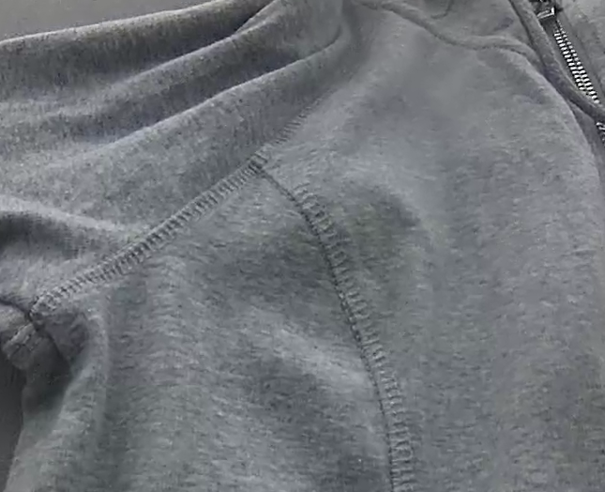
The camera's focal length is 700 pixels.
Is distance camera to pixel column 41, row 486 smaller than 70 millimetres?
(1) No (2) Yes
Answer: 1
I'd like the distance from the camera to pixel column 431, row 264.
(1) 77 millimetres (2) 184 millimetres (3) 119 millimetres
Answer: 2
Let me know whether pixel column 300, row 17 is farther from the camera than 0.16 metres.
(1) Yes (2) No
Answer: 1
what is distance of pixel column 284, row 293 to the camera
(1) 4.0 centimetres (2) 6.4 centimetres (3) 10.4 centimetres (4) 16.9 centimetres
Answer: 4
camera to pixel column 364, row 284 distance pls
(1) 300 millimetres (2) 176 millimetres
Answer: 2
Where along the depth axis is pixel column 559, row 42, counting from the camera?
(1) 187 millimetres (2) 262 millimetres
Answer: 2
